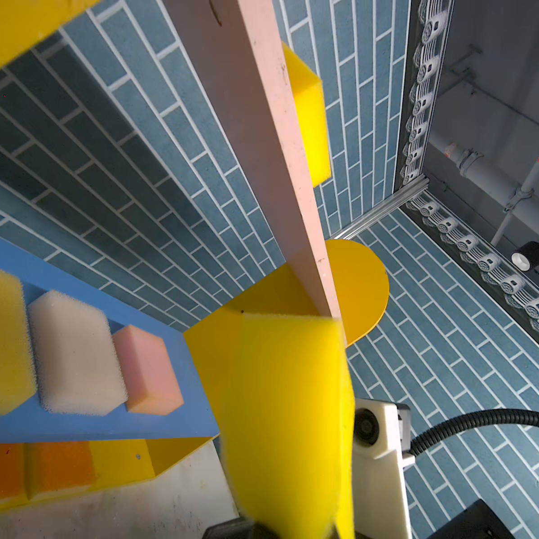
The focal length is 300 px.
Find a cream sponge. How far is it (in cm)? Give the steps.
Pixel: (82, 386)
Edge pixels: (69, 296), (85, 414)
Apparent size = √((85 - 69)² + (414 - 296)²) = 119 px
Actual size ≈ 11.2 cm
Distance = focal length · actual size / apparent size = 300 · 11.2 / 119 = 28.2 cm
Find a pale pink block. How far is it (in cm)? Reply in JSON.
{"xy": [142, 352], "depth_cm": 37.5}
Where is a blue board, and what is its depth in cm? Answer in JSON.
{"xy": [61, 427], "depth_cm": 25.7}
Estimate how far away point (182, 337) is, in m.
0.594
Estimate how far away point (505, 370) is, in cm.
75.1
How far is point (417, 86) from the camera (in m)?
0.705
